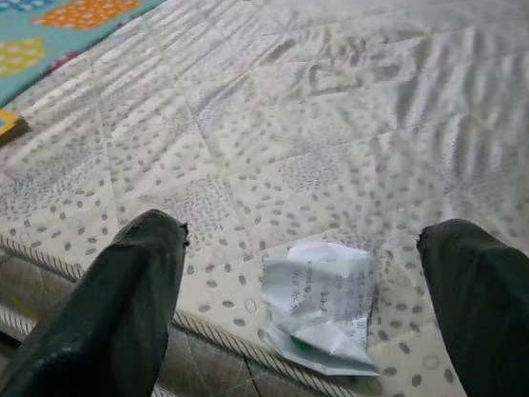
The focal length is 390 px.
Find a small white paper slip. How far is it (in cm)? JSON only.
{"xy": [318, 291], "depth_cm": 25.7}
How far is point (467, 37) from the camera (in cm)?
56.0
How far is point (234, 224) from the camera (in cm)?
33.0
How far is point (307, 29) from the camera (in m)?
0.592
